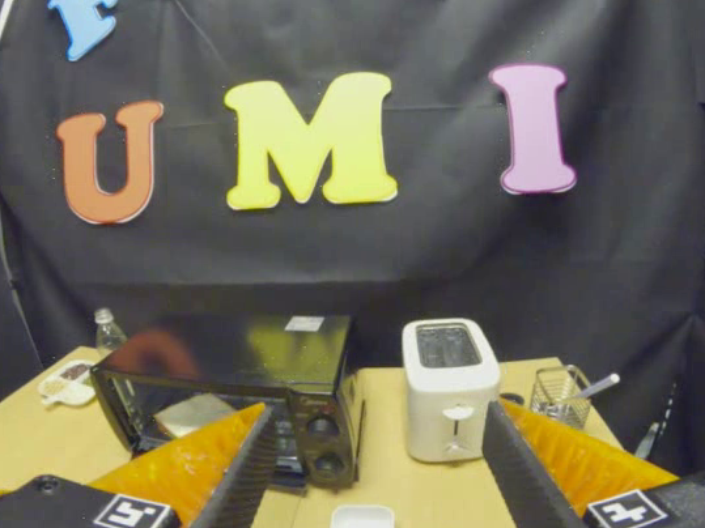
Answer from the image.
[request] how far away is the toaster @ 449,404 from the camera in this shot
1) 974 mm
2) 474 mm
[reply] 2) 474 mm
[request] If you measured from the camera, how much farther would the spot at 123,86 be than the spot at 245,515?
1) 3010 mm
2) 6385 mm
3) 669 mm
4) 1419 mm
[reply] 3) 669 mm
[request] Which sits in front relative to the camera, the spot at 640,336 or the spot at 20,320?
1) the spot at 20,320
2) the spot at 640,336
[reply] 2) the spot at 640,336
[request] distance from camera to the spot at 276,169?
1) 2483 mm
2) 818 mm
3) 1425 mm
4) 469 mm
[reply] 2) 818 mm
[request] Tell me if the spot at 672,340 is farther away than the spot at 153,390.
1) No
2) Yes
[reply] 2) Yes
